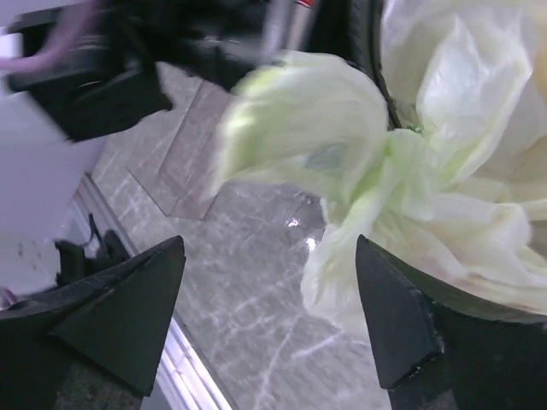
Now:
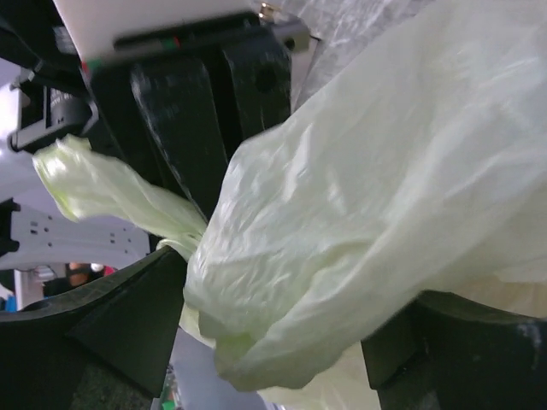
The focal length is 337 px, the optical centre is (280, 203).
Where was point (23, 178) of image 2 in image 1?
[17, 139]
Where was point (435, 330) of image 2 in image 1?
on the gripper
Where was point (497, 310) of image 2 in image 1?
on the gripper
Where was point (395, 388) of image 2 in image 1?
on the gripper
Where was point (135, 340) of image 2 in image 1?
on the gripper
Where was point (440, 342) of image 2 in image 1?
on the gripper
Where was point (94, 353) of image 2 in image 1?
on the gripper
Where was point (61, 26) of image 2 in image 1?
out of view
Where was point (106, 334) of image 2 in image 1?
on the gripper
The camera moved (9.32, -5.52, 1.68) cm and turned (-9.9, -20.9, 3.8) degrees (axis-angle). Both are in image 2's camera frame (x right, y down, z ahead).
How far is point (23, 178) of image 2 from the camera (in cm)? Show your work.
In image 1: (17, 139)
Lens distortion: small
With the camera's turn undone = (17, 139) rotated by (9.9, 20.9, -3.8) degrees = (166, 105)
Shift in x = 166 − 23 = 143 px
Pixels from centre = 166 − 280 = -114 px
Depth = (focal length × move right − pixels from centre × move ahead) / shift = (337 × 9.32 − (-114) × 1.68) / 143 = (3140.84 − (-191.52)) / 143 = 3332.36 / 143 = 23.3 cm
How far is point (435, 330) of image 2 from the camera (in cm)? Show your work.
In image 1: it moves with the camera, so can't triangulate
Depth by eye ≈ 6.7 cm
